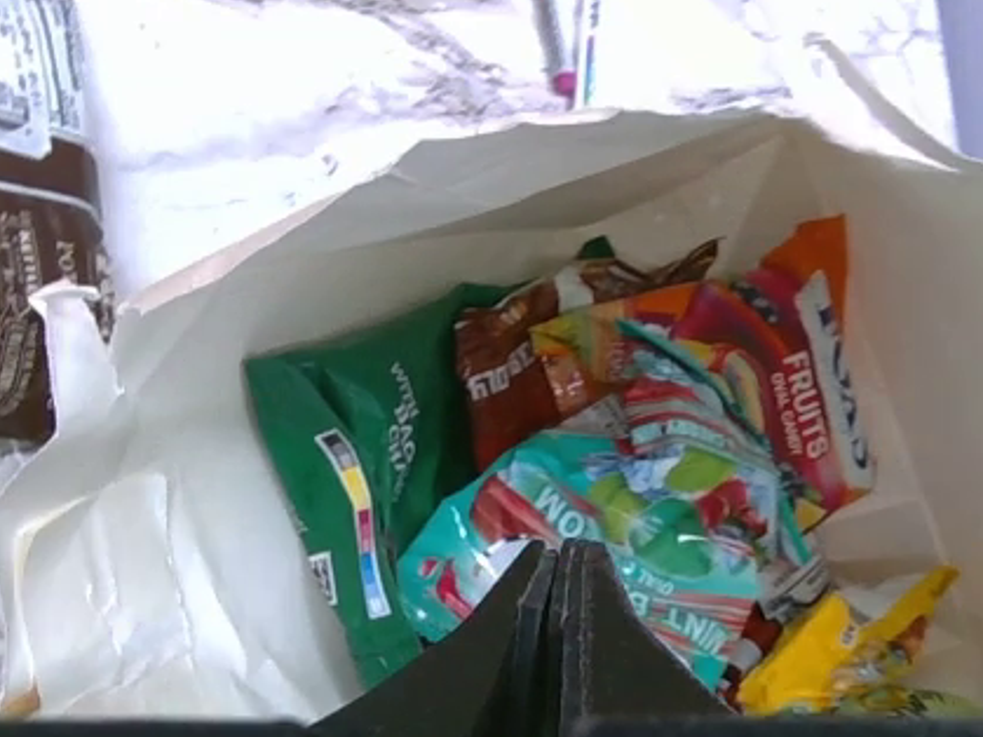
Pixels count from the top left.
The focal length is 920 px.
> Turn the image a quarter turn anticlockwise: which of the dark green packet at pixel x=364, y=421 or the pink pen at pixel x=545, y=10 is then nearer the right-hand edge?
the dark green packet
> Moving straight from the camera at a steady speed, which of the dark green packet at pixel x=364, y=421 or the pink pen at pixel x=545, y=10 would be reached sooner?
the dark green packet
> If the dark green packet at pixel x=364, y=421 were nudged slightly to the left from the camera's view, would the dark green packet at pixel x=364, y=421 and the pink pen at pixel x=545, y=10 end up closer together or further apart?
further apart
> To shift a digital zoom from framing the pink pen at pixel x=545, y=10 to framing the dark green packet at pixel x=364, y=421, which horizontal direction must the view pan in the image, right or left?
left
